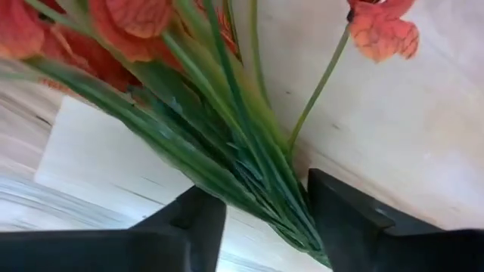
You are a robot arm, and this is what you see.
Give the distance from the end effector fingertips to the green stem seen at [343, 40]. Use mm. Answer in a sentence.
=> From the fingertips, the distance to the green stem seen at [343, 40] comes to 65 millimeters.
